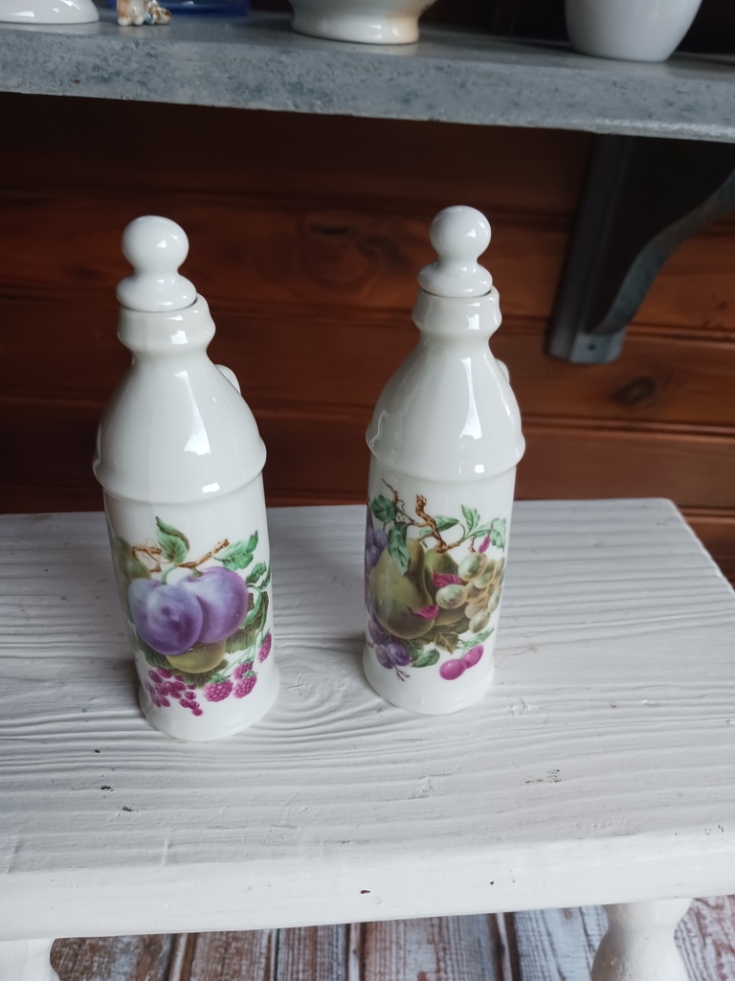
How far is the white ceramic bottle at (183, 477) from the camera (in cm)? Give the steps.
Opposite edges: (132, 221), (234, 735)
True span: about 23.6 cm
Apparent span = sqrt((234 - 132)^2 + (735 - 221)^2) = 524 px
Focal length: about 760 px
Depth = focal length * true span / apparent span = 760 * 23.6 / 524 = 34.2 cm
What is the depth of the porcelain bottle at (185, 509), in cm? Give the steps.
Opposite edges: (165, 219), (195, 740)
True span: about 23.5 cm
Apparent span = sqrt((195 - 165)^2 + (740 - 219)^2) = 522 px
Depth = focal length * true span / apparent span = 760 * 23.5 / 522 = 34.2 cm
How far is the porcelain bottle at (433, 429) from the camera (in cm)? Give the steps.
Opposite edges: (449, 208), (439, 713)
True span: about 23.9 cm
Apparent span = sqrt((449 - 439)^2 + (713 - 208)^2) = 505 px
Depth = focal length * true span / apparent span = 760 * 23.9 / 505 = 36.0 cm
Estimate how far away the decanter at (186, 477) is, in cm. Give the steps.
Opposite edges: (133, 219), (233, 735)
True span: about 23.6 cm
Apparent span = sqrt((233 - 133)^2 + (735 - 219)^2) = 526 px
Depth = focal length * true span / apparent span = 760 * 23.6 / 526 = 34.1 cm
